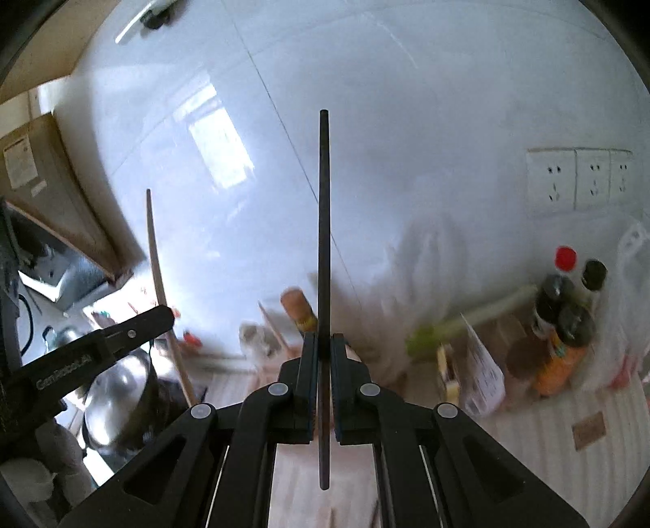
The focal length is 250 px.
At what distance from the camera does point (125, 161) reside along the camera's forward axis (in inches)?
10.50

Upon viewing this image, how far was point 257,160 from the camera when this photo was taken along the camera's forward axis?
0.256 meters

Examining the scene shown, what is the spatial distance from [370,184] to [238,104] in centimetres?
17.1

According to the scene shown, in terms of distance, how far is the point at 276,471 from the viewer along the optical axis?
32.9 centimetres

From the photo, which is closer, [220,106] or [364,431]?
[364,431]

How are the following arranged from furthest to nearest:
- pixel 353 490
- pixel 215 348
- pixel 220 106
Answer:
1. pixel 215 348
2. pixel 353 490
3. pixel 220 106

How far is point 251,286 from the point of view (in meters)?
0.385

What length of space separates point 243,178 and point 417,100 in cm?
21.0

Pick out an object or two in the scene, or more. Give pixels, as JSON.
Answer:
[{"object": "black chopstick", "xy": [324, 228]}, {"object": "counter", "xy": [549, 427]}, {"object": "wooden chopstick", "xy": [157, 260]}]

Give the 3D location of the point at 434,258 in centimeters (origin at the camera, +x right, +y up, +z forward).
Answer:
(13.4, 2.1, 29.0)

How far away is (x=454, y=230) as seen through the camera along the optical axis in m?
0.266

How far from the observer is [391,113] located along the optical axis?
7.94 inches

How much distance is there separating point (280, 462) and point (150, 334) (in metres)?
0.362

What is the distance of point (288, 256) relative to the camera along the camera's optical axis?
336mm

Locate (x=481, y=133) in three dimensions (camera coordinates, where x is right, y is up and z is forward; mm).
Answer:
(159, 145, 191)

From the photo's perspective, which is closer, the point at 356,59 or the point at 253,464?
the point at 253,464

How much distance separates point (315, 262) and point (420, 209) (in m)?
0.151

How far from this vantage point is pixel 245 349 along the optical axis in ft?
1.243
